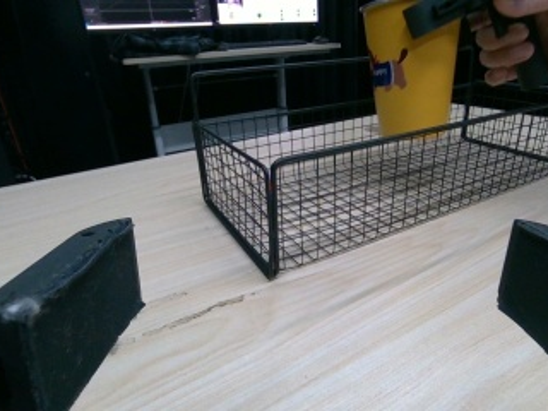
the spot at pixel [446, 312] distance to camera = 0.20 m.
straight-line distance the spot at pixel [233, 86] to the spot at pixel [256, 83] = 0.12 m.
range to the spot at pixel [490, 369] = 0.16 m.
the spot at pixel [459, 269] depth estimate = 0.23 m.
camera depth of the spot at pixel [233, 86] = 1.84 m.
